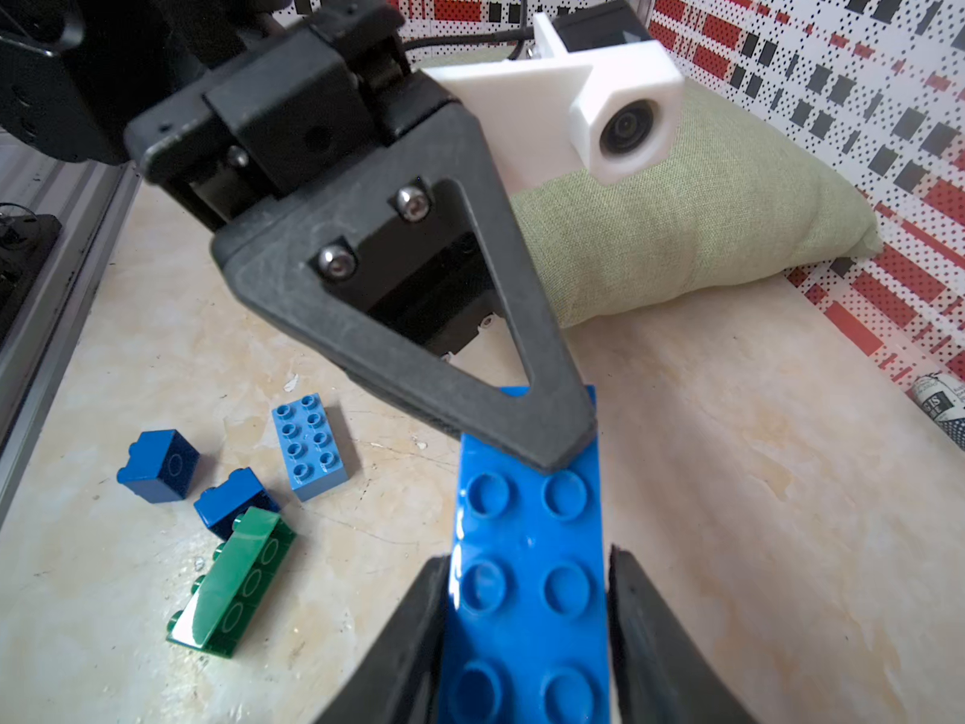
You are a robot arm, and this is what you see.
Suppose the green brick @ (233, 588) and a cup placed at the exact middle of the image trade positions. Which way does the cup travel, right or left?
left
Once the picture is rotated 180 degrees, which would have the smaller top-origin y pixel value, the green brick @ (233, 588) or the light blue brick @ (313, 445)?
the green brick
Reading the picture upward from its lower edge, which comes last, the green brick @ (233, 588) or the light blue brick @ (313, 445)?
the light blue brick
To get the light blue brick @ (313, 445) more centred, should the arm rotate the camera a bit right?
no
